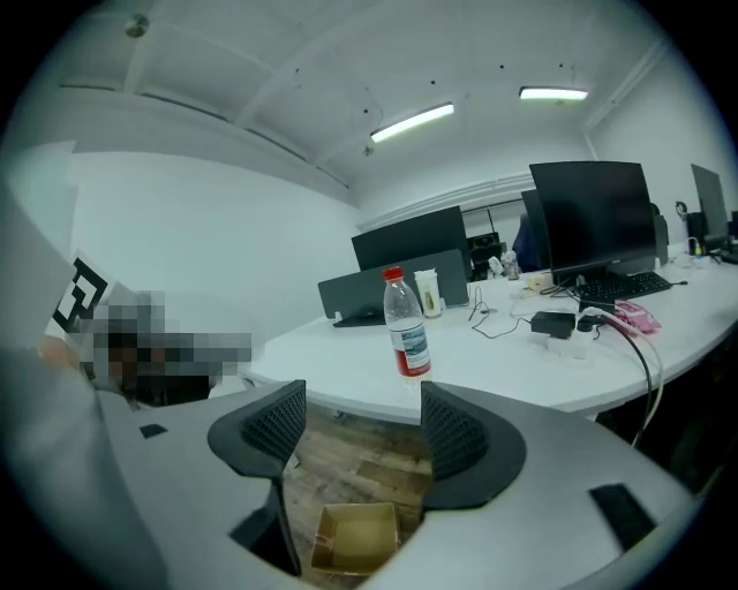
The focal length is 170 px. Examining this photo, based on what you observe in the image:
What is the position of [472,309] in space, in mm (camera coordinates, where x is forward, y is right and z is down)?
(645, 426, 47)

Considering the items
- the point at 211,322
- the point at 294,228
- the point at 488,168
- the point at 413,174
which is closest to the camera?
the point at 211,322

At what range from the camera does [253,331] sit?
137.2cm

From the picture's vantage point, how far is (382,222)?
337.2cm

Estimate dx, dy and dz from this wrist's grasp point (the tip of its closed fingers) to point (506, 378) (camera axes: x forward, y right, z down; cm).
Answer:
(13.8, 25.5, 9.1)

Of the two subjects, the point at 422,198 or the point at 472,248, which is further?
the point at 422,198

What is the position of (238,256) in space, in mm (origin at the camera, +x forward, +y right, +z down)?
(1358, -1178, -379)

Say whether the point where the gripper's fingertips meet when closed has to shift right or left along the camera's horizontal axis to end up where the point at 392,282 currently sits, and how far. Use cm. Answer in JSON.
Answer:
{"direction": "right", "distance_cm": 4.9}

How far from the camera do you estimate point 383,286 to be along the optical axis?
2.783ft

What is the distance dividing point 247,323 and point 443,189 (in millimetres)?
3563

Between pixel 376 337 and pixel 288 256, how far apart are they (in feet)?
5.463

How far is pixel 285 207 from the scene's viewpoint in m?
1.936

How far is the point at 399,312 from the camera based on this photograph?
0.918 feet

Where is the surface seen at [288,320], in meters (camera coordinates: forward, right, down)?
(1.720, -0.816, 0.241)

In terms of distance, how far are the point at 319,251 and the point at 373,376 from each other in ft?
7.279

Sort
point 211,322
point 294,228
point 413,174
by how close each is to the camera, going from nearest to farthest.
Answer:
point 211,322
point 294,228
point 413,174

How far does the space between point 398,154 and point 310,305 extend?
3.388 meters

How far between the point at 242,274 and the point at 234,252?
0.217m

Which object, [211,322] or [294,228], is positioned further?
[294,228]

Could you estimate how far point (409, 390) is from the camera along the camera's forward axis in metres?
0.309

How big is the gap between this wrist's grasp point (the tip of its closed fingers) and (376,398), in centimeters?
24.8

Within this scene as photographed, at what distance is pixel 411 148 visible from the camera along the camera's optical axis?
2762 mm

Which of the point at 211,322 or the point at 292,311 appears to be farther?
the point at 292,311

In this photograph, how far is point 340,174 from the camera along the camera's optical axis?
3.279 metres

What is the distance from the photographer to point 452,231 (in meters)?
0.773

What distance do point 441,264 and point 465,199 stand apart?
2826 millimetres

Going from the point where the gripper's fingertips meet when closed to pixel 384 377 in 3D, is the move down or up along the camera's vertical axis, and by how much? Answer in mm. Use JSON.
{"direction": "down", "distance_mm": 128}
